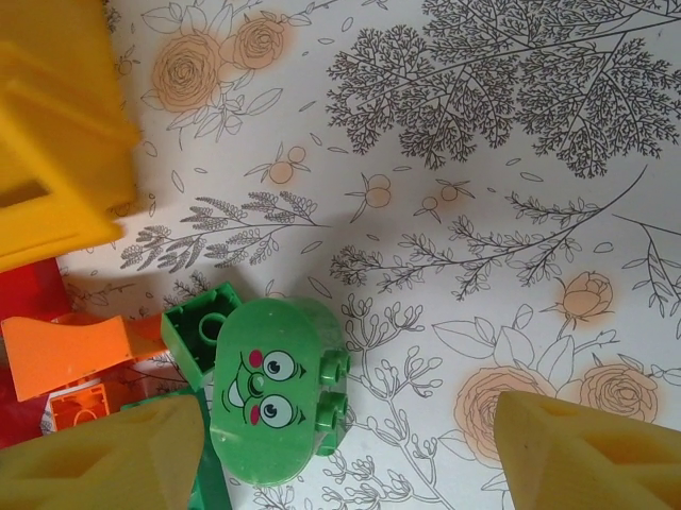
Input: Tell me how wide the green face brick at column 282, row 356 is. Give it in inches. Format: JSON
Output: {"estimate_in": 1.8}
